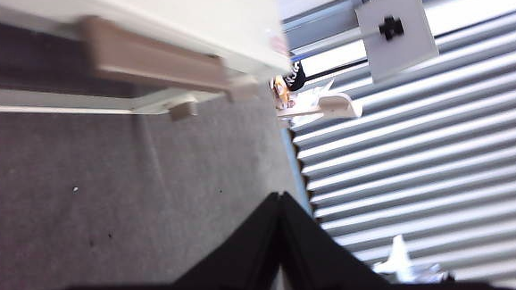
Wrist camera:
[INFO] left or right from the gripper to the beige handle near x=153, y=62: left
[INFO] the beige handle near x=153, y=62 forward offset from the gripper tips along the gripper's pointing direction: 12 cm
